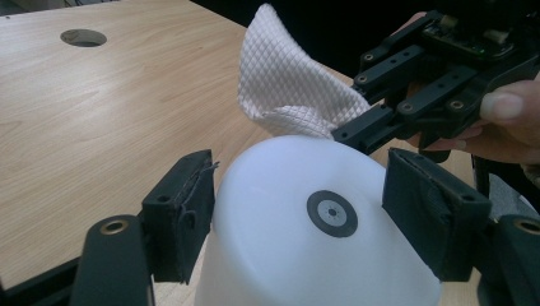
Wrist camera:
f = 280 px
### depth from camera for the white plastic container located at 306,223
The white plastic container located at 306,223 sits about 0.081 m away.

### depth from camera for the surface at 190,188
The surface at 190,188 sits about 0.073 m away.

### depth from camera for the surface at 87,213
The surface at 87,213 sits about 0.197 m away.

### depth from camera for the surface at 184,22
The surface at 184,22 sits about 0.459 m away.

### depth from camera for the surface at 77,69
The surface at 77,69 sits about 0.305 m away.

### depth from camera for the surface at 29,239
The surface at 29,239 sits about 0.176 m away.

